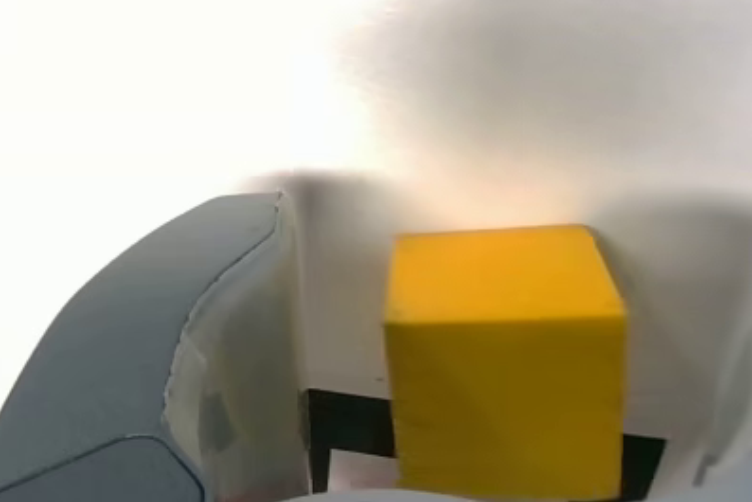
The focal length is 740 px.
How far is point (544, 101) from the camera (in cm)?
14.6
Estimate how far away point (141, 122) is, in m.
0.17
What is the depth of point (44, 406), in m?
0.08
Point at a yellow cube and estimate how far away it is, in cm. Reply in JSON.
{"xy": [506, 319], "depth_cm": 12.5}
